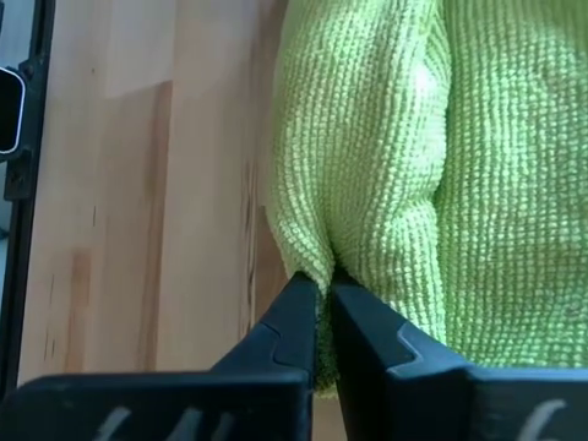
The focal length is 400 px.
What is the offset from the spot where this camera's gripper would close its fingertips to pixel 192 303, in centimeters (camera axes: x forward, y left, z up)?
(3.3, 4.5, -1.1)

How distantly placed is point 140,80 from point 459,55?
0.432 feet

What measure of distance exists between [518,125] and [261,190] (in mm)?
77

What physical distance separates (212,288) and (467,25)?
112 millimetres

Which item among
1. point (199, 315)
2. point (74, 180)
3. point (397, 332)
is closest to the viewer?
point (397, 332)

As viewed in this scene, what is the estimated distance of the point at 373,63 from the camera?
4.07 inches

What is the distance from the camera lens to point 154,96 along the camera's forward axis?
167 millimetres

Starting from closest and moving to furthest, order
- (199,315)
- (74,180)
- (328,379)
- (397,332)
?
(397,332)
(328,379)
(199,315)
(74,180)

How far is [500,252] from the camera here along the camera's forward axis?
0.10 metres

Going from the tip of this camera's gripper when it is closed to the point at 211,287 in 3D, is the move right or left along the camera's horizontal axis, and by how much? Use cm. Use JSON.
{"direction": "left", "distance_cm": 3.8}

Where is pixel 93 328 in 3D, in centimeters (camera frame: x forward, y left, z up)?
(16.8, 8.6, -4.7)

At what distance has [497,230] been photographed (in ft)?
0.32

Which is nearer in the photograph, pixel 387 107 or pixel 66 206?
pixel 387 107

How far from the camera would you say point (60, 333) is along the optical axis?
17.9 centimetres

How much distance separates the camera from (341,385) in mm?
85

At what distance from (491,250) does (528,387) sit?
6.8 cm

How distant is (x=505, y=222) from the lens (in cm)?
9.6

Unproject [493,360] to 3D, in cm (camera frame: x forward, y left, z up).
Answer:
(9.3, -4.7, -3.3)

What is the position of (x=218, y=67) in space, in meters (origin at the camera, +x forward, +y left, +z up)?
(0.151, 0.029, 0.058)

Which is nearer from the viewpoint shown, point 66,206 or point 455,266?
point 455,266

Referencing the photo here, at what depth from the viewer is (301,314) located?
0.253 feet

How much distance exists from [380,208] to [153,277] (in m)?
0.10

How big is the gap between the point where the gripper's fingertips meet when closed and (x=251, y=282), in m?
0.03

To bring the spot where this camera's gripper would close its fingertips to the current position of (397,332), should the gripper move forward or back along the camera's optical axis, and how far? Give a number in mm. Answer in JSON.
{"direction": "back", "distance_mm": 39}

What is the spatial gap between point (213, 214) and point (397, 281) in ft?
0.24

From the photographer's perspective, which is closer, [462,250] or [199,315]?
[462,250]

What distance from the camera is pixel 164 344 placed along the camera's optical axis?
14.6 cm
